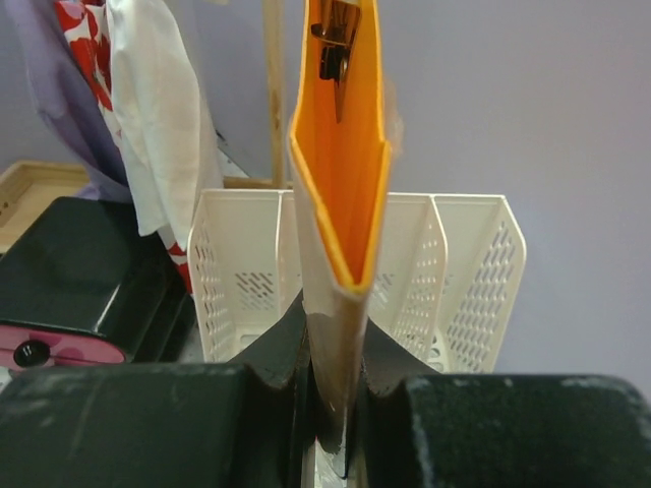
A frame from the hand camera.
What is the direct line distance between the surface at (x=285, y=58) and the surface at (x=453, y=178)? Approximately 10.4 inches.
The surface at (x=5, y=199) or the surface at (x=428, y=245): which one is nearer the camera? The surface at (x=428, y=245).
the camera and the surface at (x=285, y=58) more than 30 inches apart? No.
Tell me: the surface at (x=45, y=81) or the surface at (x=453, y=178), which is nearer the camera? The surface at (x=45, y=81).
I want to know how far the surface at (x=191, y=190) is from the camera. Approximately 14.3 inches.
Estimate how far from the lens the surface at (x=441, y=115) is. Approximately 18.0 inches.
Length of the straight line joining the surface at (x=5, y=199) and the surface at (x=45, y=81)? Approximately 20.6 inches.
